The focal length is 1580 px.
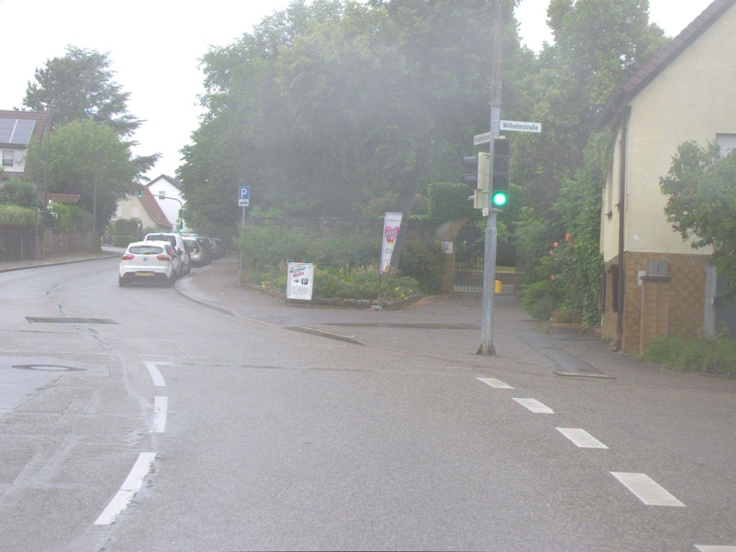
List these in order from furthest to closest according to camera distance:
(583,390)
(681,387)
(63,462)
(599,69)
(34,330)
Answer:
1. (599,69)
2. (34,330)
3. (681,387)
4. (583,390)
5. (63,462)

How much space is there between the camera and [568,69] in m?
59.5

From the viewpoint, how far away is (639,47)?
197ft

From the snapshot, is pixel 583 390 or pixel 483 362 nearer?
pixel 583 390

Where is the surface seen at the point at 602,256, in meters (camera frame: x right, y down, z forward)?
(4.73, -0.38, 31.84)

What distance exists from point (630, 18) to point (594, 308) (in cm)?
2809

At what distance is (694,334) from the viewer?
26598 millimetres

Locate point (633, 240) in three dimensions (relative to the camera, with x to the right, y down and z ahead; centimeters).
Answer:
(478, -63, 2848)

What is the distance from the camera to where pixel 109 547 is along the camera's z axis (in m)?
8.07

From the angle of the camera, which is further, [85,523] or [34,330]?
[34,330]

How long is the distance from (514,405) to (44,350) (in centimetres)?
754

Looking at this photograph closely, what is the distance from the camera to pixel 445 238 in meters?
48.3

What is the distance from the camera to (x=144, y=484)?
10202mm

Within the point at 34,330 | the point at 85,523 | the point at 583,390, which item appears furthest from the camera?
the point at 34,330

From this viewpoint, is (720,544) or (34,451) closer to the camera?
(720,544)

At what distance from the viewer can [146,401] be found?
600 inches

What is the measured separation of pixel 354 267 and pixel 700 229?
17488 millimetres

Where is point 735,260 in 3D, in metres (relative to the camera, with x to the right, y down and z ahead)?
(5.52, -0.24, 23.75)

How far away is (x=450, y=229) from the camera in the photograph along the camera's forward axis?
1913 inches

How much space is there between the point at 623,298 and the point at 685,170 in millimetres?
6347

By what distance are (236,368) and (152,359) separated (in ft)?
5.13

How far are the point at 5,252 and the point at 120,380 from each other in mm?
56553

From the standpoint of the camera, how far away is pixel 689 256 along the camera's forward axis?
87.4ft
